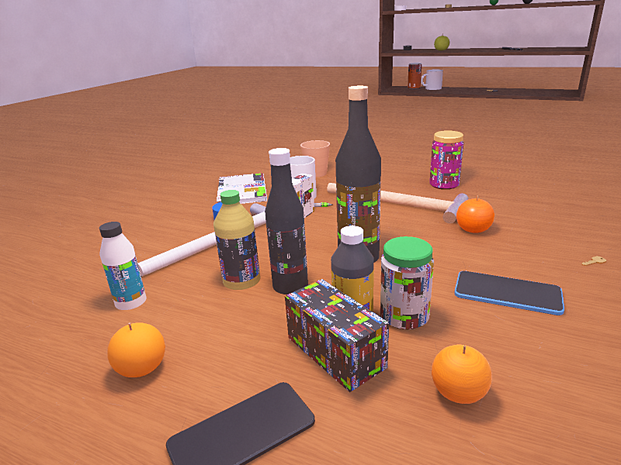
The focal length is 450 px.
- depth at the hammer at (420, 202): 993 mm
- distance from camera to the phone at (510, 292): 690 mm
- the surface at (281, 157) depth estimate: 642 mm
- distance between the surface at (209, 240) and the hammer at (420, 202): 463 mm
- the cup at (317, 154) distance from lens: 1189 mm
